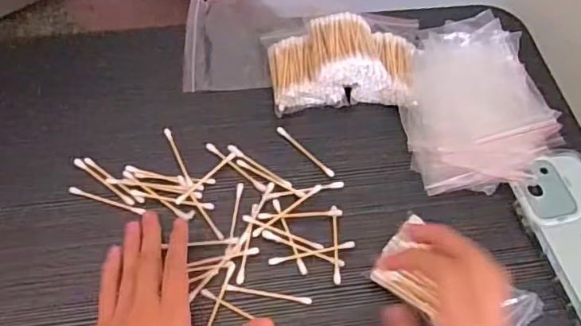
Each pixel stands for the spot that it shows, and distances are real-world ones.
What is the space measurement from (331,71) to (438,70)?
0.10 metres

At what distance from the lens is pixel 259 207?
0.44 m

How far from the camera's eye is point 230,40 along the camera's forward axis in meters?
0.55

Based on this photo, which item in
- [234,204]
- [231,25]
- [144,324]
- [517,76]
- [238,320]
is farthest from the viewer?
[231,25]

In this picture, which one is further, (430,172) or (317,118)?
(317,118)

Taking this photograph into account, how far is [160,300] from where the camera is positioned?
14.51 inches

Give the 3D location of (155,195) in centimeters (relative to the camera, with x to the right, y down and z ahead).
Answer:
(-11.4, 2.8, 45.0)

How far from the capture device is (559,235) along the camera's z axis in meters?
0.43

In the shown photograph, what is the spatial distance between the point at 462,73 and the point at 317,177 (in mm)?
168

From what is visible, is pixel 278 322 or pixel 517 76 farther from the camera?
pixel 517 76

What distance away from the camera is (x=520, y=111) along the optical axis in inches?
18.82

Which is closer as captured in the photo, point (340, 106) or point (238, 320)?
point (238, 320)

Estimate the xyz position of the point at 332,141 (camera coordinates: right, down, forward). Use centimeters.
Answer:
(3.8, -1.9, 48.5)

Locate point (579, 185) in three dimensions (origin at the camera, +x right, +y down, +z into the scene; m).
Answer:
(0.245, 0.019, 0.451)

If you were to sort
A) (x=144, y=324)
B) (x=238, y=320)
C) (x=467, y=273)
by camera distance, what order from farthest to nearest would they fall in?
(x=238, y=320) > (x=144, y=324) > (x=467, y=273)

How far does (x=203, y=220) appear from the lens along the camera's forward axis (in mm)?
437

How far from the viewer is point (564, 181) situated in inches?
17.90

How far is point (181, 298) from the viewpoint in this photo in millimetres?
372

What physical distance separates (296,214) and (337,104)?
0.12m

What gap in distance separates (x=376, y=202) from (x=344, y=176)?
0.04 metres

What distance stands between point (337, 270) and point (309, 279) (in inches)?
0.92

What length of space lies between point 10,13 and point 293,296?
1.11 metres

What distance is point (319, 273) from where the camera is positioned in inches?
16.42
